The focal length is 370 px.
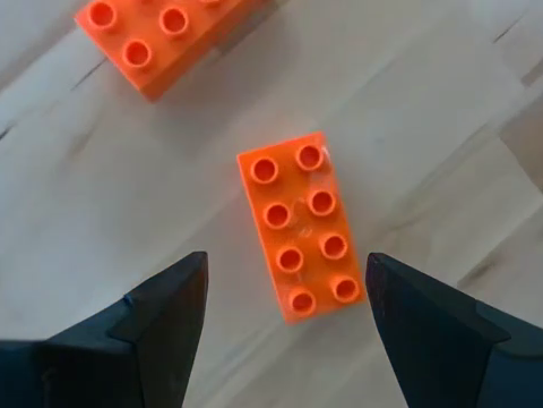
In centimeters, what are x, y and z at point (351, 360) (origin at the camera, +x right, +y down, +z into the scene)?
(3.4, 6.7, 15.6)

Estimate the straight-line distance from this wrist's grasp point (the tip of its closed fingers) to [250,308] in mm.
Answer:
49

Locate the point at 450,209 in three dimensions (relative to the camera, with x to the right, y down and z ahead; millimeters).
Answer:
(75, 2, 156)

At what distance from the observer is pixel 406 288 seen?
0.086m

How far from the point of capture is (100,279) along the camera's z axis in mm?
143

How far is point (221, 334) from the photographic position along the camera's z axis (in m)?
0.149

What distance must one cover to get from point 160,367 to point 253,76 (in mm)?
113

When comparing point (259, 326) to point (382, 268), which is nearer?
point (382, 268)

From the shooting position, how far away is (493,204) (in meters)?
0.157

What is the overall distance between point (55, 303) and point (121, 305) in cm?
9.4

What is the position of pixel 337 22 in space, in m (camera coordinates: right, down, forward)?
(0.026, -0.072, 0.145)

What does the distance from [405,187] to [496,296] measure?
0.208ft

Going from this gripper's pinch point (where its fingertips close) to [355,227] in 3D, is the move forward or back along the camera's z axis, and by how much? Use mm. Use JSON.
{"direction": "forward", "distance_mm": 42}

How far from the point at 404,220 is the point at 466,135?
0.143ft

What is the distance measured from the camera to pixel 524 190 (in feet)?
0.520

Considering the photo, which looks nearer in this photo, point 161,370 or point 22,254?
point 161,370

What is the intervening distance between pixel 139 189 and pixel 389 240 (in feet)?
0.340

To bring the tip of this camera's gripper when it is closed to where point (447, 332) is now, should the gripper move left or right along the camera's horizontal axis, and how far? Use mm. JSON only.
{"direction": "right", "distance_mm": 28}

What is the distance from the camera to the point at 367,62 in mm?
148

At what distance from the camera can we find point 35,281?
14.0 centimetres

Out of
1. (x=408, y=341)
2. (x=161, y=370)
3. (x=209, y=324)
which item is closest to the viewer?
(x=161, y=370)

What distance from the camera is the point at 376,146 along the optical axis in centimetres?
15.0

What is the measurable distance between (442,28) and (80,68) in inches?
5.66

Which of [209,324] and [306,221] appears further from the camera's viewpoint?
[209,324]

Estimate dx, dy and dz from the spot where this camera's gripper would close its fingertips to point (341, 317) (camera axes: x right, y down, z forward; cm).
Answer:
(2.2, 2.8, 4.4)

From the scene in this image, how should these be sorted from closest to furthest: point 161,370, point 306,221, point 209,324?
1. point 161,370
2. point 306,221
3. point 209,324

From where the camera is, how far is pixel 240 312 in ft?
0.490
